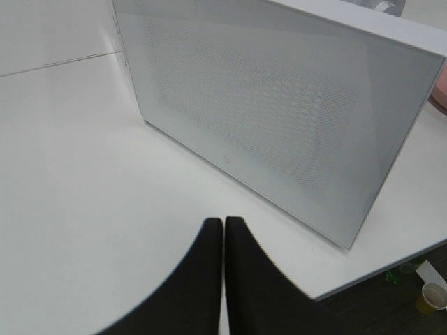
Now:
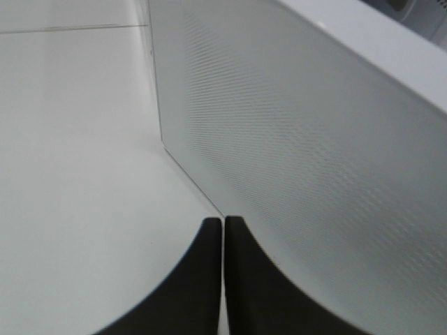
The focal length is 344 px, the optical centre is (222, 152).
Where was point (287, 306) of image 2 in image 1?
on the gripper
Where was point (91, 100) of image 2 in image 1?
[84, 103]
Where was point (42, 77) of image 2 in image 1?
[46, 95]
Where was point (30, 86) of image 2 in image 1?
[37, 102]
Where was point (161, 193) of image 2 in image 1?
[145, 150]
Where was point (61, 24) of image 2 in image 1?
[55, 60]
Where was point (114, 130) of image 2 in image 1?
[105, 118]
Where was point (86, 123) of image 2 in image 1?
[82, 117]
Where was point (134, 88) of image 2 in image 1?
[116, 91]
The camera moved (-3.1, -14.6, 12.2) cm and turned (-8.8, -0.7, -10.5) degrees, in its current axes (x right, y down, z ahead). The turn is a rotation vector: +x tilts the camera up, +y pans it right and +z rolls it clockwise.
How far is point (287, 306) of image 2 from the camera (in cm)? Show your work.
Match in image 1: it moves with the camera, so can't triangulate
Depth: about 6.7 cm
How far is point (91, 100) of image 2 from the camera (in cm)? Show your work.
Match in image 1: (84, 103)
Lens distortion: small
Without the rotation = (84, 103) rotated by (8.8, 0.7, 10.5) degrees = (100, 23)
Shift in y = 23 - 100 = -77 px
Pixels from centre = 23 - 152 = -129 px
Depth = (focal length * move down - pixels from centre * move ahead) / shift = (344 * (-14.6) - (-129) * 12.2) / (-77) = (-5022.4 - (-1573.8)) / (-77) = -3448.6 / (-77) = 44.8 cm
